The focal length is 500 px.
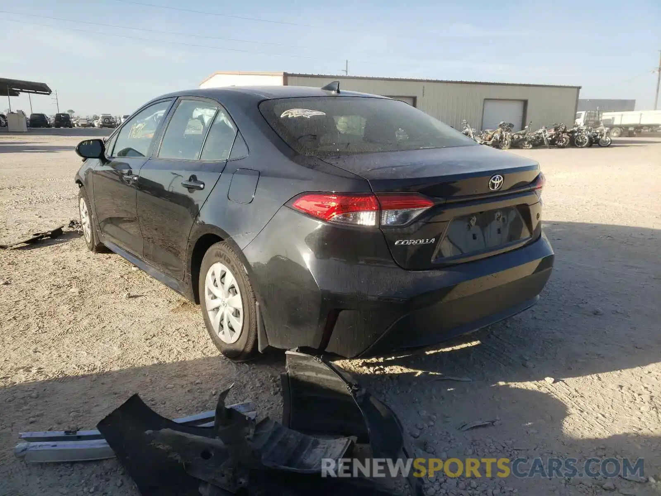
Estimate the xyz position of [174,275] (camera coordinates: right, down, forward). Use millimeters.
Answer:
(-1110, 198, 3551)

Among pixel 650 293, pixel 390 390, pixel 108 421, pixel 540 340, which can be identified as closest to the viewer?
pixel 108 421

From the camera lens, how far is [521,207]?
9.33 feet

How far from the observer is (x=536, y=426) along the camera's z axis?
2506 mm

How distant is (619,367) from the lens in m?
3.10

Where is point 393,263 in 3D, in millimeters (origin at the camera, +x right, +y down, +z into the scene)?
(296, 73, 2350)

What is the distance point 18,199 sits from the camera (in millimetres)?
9070

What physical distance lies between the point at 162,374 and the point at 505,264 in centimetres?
210

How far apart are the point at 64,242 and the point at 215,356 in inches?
147

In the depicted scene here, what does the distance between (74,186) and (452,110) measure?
94.2ft

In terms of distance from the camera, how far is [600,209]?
7.95 m

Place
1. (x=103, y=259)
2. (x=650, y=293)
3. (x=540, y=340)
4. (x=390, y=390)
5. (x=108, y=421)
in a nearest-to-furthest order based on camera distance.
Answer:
(x=108, y=421), (x=390, y=390), (x=540, y=340), (x=650, y=293), (x=103, y=259)

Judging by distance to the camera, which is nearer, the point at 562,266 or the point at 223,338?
the point at 223,338

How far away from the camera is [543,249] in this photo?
301cm

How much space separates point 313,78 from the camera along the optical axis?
29.7 meters

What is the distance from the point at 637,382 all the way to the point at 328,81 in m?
29.7

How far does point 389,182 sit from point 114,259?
400 centimetres

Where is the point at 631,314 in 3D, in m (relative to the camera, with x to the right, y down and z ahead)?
(2.31, 0.51, 3.84)

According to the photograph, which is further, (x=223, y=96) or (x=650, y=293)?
(x=650, y=293)

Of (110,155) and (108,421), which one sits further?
(110,155)

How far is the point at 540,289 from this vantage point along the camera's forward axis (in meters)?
3.07

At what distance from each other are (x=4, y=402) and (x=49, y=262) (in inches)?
112

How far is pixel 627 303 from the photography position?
4059 millimetres
